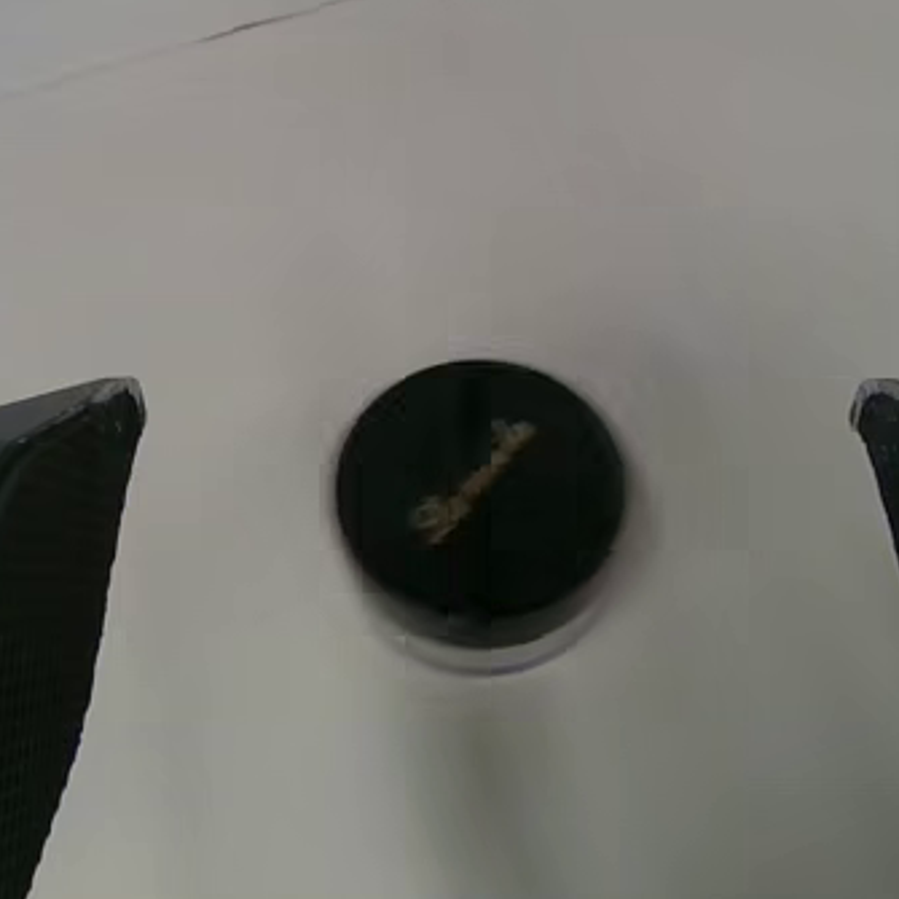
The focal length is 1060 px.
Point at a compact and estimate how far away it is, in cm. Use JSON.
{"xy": [479, 484], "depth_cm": 17.4}
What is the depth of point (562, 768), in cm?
16.5
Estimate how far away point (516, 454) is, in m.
0.177
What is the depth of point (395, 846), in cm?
16.1
